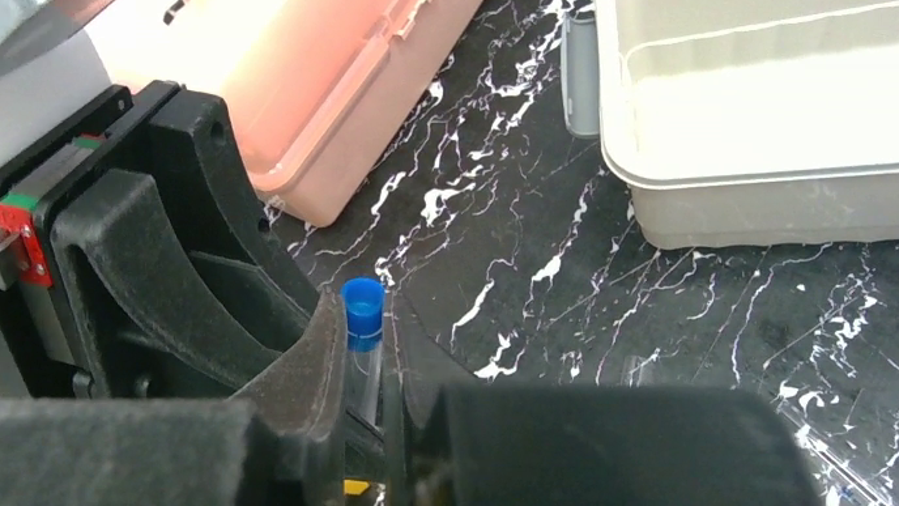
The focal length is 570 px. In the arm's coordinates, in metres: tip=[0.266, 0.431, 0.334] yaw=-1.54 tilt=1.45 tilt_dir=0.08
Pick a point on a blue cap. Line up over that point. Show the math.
Blue cap: pixel (362, 290)
Spot straight below the gripper: (538, 478)
Error right in the picture ≈ 0.005 m (measured parallel to the ground, though from here the point appears left of the landing spot)
Error up in the picture ≈ 0.000 m
Picture right, in the arm's axes = (cos(yaw), sin(yaw)) = (cos(-1.54), sin(-1.54)) = (0.031, -1.000)
Picture up, in the arm's axes = (-sin(yaw), cos(yaw)) = (1.000, 0.031)
Move = error right × picture right + error up × picture up = 0.005 × (0.031, -1.000) + 0.000 × (1.000, 0.031) = (0.000, -0.005) m
Goal = tip + move = (0.266, 0.431) + (0.000, -0.005) = (0.266, 0.426) m
Length of the move = √(0.000² + (-0.005)²) = 0.005 m
Lined up before the move (within 0.02 m)? 0.005 < 0.02, so yes
